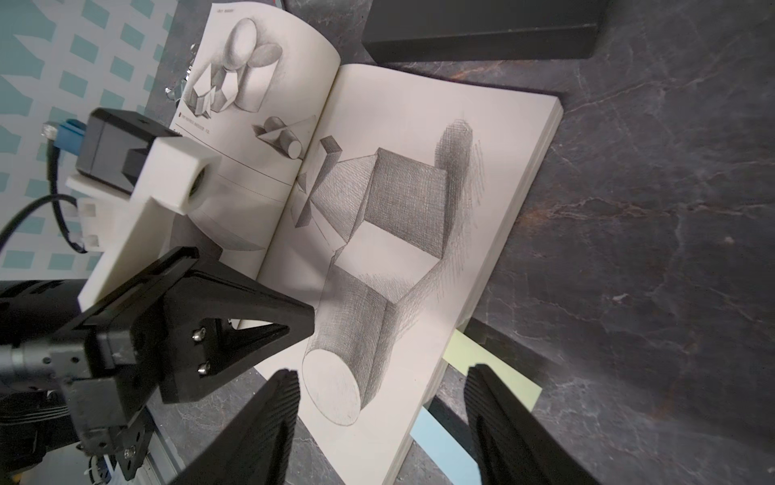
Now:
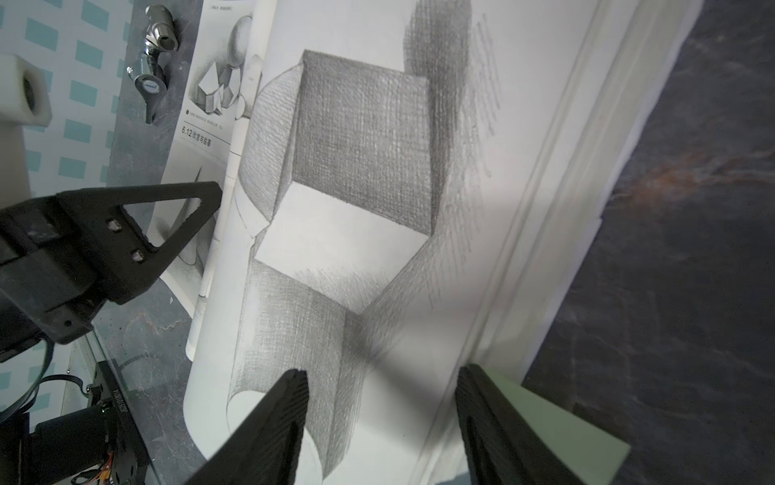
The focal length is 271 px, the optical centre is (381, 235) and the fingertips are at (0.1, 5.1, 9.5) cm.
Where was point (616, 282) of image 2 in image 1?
[510, 268]
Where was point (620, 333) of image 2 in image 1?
[510, 296]
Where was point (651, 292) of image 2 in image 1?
[525, 273]
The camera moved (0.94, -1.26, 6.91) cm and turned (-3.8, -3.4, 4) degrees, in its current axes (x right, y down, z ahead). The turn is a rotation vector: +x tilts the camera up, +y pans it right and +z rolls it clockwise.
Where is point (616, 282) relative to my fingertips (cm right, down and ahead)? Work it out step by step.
In image 1: (510, 268)
Lens distortion: small
Corrected for the turn = (510, 268) rotated by (3.8, 3.4, -4) degrees = (531, 241)
Shift in x = 531 - 616 = -85 px
Pixels from centre = 531 - 381 = 150 px
Depth = (focal length * move right - pixels from centre * move ahead) / shift = (271 * 0.94 - 150 * 6.91) / (-85) = (254.74 - 1036.5) / (-85) = -781.76 / (-85) = 9.2 cm
Right of the camera = (x - centre x) * depth / focal length = (616 - 381) * 9.2 / 271 = 8.0 cm
Down from the camera = (y - centre y) * depth / focal length = (282 - 235) * 9.2 / 271 = 1.6 cm
From the fingertips = (right, down, depth) - fingertips = (8.0, 1.6, 9.2) - (0.1, 5.1, 9.5) = (7.9, -3.5, -0.3) cm
If I closed now, would that point be between the fingertips? no
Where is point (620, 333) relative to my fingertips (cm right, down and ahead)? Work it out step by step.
In image 1: (510, 296)
Lens distortion: small
Corrected for the turn = (510, 296) rotated by (3.8, 3.4, -4) degrees = (532, 269)
Shift in x = 532 - 620 = -88 px
Pixels from centre = 532 - 381 = 151 px
Depth = (focal length * move right - pixels from centre * move ahead) / shift = (271 * 0.94 - 151 * 6.91) / (-88) = (254.74 - 1043.41) / (-88) = -788.67 / (-88) = 9.0 cm
Right of the camera: about 8.0 cm
Down from the camera: about 3.0 cm
From the fingertips = (right, down, depth) - fingertips = (8.0, 3.0, 9.0) - (0.1, 5.1, 9.5) = (7.9, -2.1, -0.5) cm
If I closed now, would that point be between the fingertips? no
